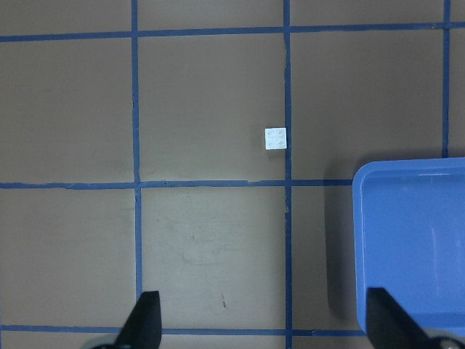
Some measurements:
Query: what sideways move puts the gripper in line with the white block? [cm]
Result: Right 4.6cm.
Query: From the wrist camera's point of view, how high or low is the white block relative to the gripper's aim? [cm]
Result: Up 7.7cm.
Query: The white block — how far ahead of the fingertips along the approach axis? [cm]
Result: 35.9cm.
